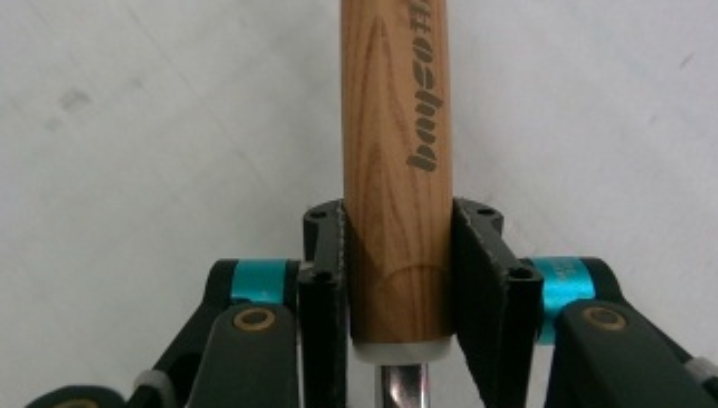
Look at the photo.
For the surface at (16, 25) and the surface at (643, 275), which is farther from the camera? The surface at (16, 25).
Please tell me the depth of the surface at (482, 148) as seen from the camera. 13.9 cm.
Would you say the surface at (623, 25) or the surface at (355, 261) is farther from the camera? The surface at (623, 25).
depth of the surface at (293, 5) 15.3 cm.
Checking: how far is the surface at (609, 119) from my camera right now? 13.9 cm.
